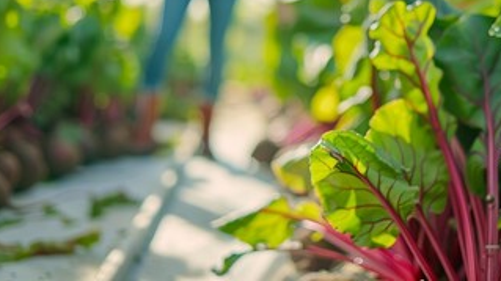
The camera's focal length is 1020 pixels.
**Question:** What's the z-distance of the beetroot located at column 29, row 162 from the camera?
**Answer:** 185.6cm

